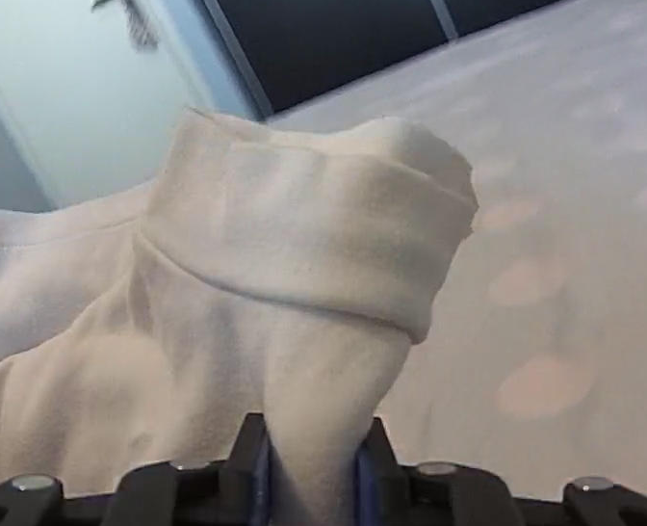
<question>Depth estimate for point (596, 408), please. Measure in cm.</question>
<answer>roughly 48.4 centimeters</answer>
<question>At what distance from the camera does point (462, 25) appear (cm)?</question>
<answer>roughly 250.7 centimeters</answer>
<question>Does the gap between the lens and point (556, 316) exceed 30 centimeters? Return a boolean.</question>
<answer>true</answer>
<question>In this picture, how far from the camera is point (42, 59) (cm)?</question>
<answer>roughly 267.2 centimeters</answer>
